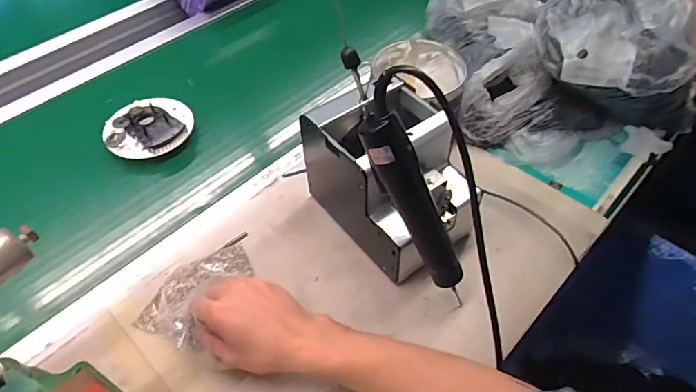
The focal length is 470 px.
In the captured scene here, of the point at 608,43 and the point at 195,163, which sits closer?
the point at 608,43

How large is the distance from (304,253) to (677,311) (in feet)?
2.03

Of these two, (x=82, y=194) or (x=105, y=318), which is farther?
(x=82, y=194)

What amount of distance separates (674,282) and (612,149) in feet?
0.81

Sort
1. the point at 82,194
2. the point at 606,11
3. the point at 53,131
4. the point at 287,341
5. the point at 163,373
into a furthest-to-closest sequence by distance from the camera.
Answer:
the point at 53,131 → the point at 82,194 → the point at 606,11 → the point at 163,373 → the point at 287,341

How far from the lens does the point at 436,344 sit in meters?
0.51

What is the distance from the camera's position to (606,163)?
67.0 centimetres

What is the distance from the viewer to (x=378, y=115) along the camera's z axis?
0.41m

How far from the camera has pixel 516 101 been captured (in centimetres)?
65.6

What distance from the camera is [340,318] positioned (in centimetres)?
52.6

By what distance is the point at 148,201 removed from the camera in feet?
2.15

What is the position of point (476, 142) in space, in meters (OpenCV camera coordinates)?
(0.187, -0.078, 0.683)

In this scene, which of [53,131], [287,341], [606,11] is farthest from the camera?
[53,131]

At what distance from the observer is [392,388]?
0.42 metres

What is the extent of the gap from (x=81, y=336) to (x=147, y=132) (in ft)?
0.96

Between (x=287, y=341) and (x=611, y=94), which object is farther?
(x=611, y=94)

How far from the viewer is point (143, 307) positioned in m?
0.54

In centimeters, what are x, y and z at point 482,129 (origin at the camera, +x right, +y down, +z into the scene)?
(19.6, -9.7, 68.5)

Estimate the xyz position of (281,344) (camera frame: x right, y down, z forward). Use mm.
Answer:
(-60, 134, 424)

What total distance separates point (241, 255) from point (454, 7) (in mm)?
527

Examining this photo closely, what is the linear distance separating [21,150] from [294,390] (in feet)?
1.90

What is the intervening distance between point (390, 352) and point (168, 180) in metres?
0.42

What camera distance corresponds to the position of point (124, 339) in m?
0.51
